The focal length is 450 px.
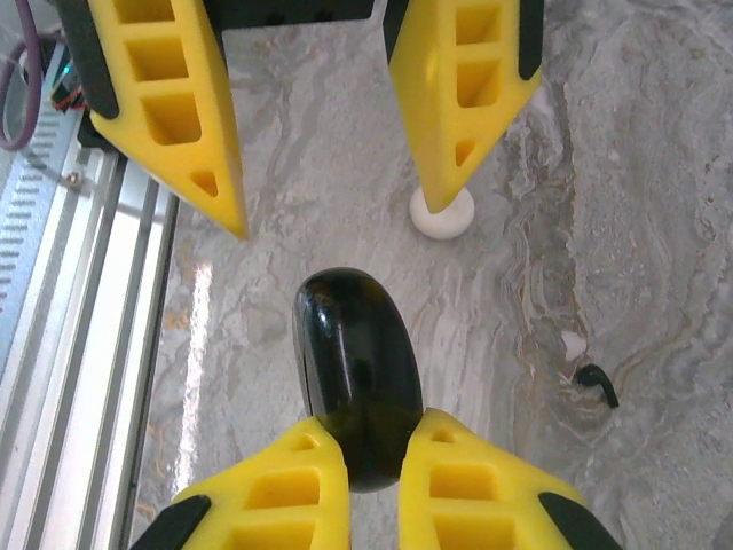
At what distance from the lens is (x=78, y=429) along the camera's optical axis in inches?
11.17

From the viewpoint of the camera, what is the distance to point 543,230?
0.35m

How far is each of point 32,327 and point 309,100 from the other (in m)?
0.28

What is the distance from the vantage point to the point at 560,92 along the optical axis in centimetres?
41.1

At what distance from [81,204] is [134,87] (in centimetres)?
31.1

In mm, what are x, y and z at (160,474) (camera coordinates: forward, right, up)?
(275, -129, -124)

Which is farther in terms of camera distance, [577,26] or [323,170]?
[577,26]

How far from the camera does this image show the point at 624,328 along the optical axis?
325mm

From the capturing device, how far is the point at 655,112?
40.6 cm

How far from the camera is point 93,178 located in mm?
355

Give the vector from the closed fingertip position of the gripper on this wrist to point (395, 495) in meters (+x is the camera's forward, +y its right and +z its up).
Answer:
(0.184, 0.016, -0.102)

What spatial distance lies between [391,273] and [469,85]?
231 mm

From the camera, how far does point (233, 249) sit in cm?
33.6

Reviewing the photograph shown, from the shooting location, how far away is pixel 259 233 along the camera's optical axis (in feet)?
1.12

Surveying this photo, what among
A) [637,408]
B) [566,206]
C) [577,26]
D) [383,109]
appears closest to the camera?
[637,408]

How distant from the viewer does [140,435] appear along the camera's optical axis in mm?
288

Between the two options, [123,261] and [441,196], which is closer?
[441,196]

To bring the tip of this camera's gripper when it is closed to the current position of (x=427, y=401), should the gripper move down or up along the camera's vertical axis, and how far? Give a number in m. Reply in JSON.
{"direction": "down", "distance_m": 0.049}

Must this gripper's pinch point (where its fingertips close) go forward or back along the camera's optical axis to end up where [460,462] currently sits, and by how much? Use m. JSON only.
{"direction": "back", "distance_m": 0.022}

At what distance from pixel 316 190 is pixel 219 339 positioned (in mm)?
137

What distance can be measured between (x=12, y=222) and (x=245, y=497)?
378 millimetres

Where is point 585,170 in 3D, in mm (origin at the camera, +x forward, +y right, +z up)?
(377, 185, 89)

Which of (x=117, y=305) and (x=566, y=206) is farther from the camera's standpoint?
(x=566, y=206)

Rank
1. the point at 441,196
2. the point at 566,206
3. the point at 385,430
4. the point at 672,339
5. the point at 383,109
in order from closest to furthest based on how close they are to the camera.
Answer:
the point at 385,430 < the point at 441,196 < the point at 672,339 < the point at 566,206 < the point at 383,109

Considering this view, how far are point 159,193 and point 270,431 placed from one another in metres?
0.20

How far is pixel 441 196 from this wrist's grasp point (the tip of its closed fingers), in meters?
0.06

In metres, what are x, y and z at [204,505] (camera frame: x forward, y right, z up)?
(0.061, -0.022, -0.032)
